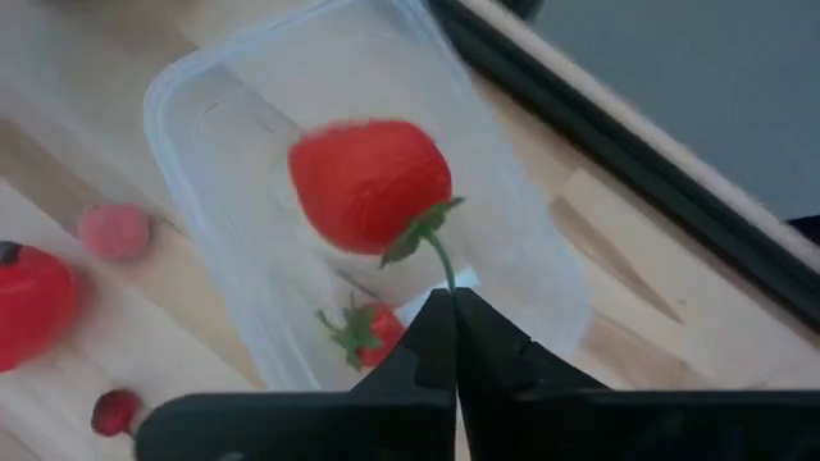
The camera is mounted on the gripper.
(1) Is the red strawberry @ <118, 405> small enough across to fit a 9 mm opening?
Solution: no
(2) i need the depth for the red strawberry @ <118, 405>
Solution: 213 mm
